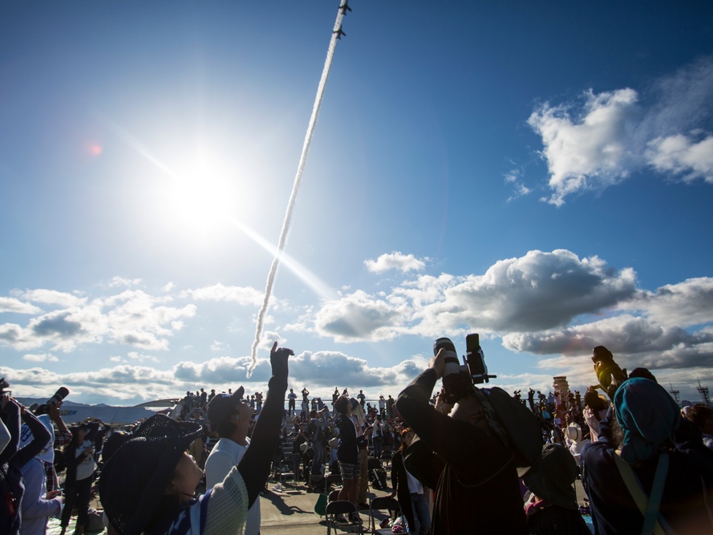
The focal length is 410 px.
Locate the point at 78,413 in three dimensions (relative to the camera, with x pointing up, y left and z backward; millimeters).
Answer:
(-11962, 22560, -33410)

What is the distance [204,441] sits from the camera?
14.4 m

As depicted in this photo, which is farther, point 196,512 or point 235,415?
point 235,415

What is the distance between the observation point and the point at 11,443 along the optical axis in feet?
12.1

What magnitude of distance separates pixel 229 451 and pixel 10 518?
189 cm

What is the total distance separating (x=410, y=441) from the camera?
17.1ft

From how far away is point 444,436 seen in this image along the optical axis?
7.96 feet

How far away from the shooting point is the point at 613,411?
3007mm

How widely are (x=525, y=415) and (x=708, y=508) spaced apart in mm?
1154

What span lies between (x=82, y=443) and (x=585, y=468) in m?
10.2

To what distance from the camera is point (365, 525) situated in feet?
31.1

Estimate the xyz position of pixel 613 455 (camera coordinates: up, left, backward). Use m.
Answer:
(-1.23, -1.66, -2.66)

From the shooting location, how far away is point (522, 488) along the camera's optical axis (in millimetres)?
5634

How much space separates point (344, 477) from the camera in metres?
8.22

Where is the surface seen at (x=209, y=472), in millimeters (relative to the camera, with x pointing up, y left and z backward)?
(-1935, 1377, -3863)

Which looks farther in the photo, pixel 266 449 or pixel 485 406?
pixel 485 406

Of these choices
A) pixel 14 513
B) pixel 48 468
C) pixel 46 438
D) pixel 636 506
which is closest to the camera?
pixel 636 506

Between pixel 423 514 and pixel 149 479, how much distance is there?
4.91 meters

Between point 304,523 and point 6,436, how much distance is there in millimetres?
7878

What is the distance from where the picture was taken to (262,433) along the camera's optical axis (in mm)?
2139

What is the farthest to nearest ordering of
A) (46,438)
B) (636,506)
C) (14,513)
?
(46,438) > (14,513) > (636,506)

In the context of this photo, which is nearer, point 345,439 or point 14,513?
point 14,513

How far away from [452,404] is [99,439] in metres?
10.9
